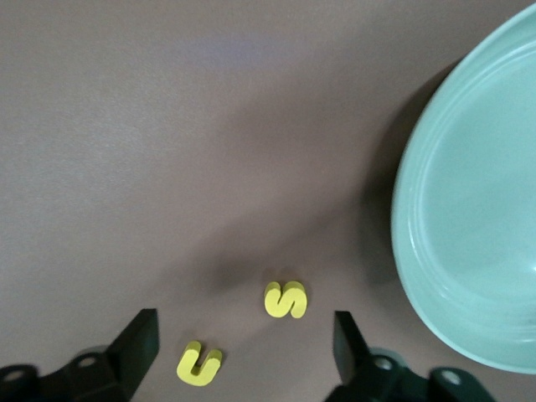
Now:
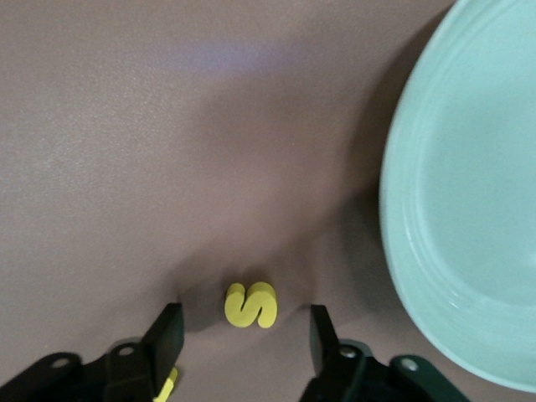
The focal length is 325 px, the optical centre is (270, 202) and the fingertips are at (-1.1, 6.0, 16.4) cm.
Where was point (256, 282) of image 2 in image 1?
[289, 280]
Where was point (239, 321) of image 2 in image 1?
[275, 312]
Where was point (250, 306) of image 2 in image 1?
[285, 300]
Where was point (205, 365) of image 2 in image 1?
[246, 347]
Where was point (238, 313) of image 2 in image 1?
[275, 305]
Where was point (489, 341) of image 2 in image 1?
[478, 330]
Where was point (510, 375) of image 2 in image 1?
[495, 357]
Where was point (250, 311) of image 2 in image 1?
[285, 304]
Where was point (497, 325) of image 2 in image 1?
[485, 318]
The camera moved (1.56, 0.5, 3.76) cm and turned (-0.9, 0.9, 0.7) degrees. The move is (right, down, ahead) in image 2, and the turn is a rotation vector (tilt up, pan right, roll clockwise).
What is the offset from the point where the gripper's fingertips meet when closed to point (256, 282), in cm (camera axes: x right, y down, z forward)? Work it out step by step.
In image 1: (289, 280)
Lens distortion: small
Without the rotation = (289, 280) rotated by (0.9, -0.9, -0.7) degrees = (285, 274)
Disparity in x = 285 - 256 = 29 px
Pixels from centre = 285 - 270 = 15 px
Depth = (focal length × move right - pixels from centre × move ahead) / disparity = (325 × 1.56 - 15 × 3.76) / 29 = (507 - 56.4) / 29 = 450.6 / 29 = 15.5 cm
Right of the camera = (x - centre x) × depth / focal length = (256 - 270) × 15.5 / 325 = -0.7 cm
Down from the camera = (y - centre y) × depth / focal length = (282 - 202) × 15.5 / 325 = 3.8 cm
From the fingertips = (right, down, depth) - fingertips = (-0.7, 3.8, 15.5) - (-1.1, 6.0, 16.4) = (0.4, -2.2, -0.9) cm
Between the fingers? no
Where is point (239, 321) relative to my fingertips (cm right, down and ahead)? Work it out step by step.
In image 1: (275, 312)
Lens distortion: small
Without the rotation = (275, 312) rotated by (0.9, -0.9, -0.7) degrees = (271, 306)
Disparity in x = 271 - 239 = 32 px
Pixels from centre = 271 - 270 = 1 px
Depth = (focal length × move right - pixels from centre × move ahead) / disparity = (325 × 1.56 - 1 × 3.76) / 32 = (507 - 3.76) / 32 = 503.24 / 32 = 15.7 cm
Right of the camera = (x - centre x) × depth / focal length = (239 - 270) × 15.7 / 325 = -1.5 cm
Down from the camera = (y - centre y) × depth / focal length = (321 - 202) × 15.7 / 325 = 5.7 cm
From the fingertips = (right, down, depth) - fingertips = (-1.5, 5.7, 15.7) - (-1.1, 6.0, 16.4) = (-0.4, -0.3, -0.7) cm
Between the fingers? yes
